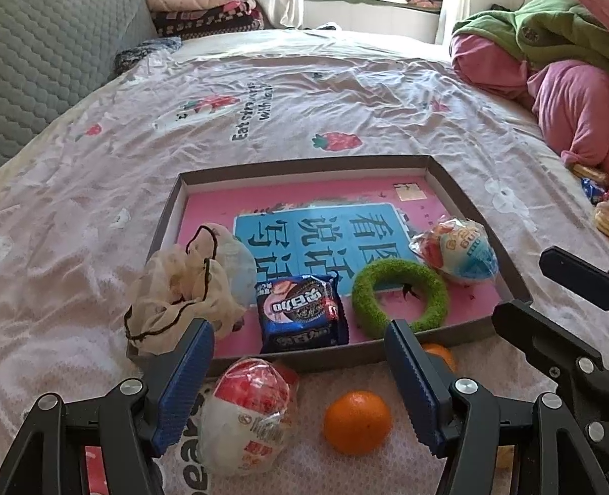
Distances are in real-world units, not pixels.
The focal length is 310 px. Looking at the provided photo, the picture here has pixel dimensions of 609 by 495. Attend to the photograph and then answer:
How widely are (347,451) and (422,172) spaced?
32.0cm

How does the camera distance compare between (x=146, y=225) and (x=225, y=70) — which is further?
(x=225, y=70)

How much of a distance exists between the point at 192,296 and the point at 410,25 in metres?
3.08

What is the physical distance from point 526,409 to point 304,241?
24.0 centimetres

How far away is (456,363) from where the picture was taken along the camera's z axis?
0.20 m

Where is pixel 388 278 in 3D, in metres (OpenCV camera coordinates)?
(0.066, 0.025, 0.241)

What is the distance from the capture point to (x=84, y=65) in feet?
2.41

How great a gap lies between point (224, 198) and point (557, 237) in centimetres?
41.2

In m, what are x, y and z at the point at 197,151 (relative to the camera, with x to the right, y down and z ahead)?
(-0.153, -0.137, 0.411)

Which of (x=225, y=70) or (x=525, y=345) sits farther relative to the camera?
(x=225, y=70)

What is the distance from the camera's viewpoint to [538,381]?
177 millimetres

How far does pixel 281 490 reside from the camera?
0.14 metres

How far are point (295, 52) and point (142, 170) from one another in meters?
0.81

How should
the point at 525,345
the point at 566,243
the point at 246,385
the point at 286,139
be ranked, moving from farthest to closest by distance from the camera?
the point at 286,139 → the point at 566,243 → the point at 246,385 → the point at 525,345

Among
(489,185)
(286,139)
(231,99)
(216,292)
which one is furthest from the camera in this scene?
(231,99)

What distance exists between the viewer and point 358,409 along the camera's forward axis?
0.15 metres

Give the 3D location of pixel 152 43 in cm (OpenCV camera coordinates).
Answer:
(-71.2, -95.3, 109.9)

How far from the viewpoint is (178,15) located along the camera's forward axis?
128.9 centimetres

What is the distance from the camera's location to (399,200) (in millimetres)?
332

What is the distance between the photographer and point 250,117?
48.5cm

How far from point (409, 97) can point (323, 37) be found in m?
0.89

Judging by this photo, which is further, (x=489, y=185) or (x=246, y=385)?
(x=489, y=185)

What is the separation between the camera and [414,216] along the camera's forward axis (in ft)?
1.02
